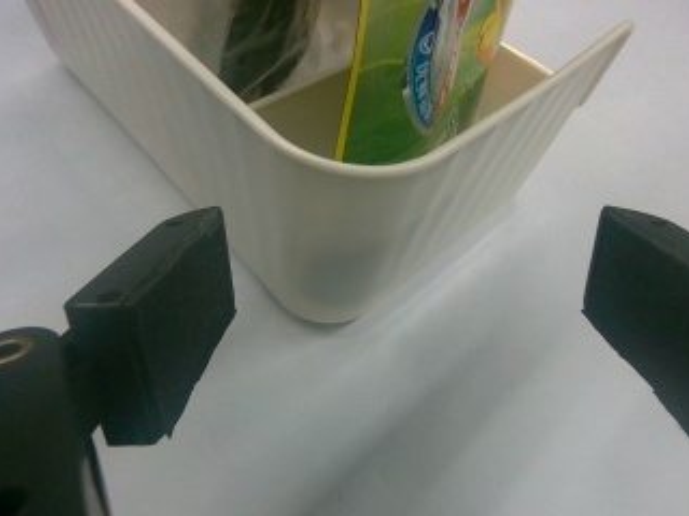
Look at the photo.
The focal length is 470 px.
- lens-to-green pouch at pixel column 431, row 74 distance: 4.3 inches.
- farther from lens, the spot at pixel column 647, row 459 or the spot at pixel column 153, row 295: The spot at pixel column 647, row 459.
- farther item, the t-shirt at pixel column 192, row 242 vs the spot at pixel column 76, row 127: No t-shirt visible.
